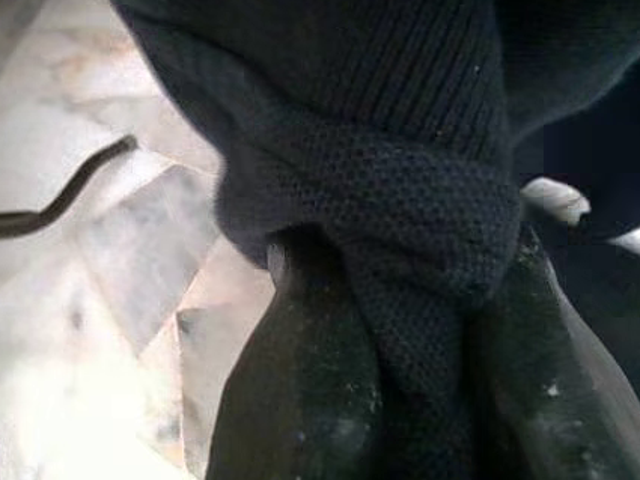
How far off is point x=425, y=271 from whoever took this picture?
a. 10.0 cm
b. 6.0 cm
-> b. 6.0 cm
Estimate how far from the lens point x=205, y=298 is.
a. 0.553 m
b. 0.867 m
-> b. 0.867 m
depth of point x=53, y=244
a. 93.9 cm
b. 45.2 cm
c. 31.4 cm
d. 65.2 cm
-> a. 93.9 cm
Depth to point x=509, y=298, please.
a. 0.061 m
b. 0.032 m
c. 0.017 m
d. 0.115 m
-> a. 0.061 m
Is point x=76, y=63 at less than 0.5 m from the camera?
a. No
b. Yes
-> a. No
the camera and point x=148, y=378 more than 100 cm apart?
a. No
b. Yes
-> a. No
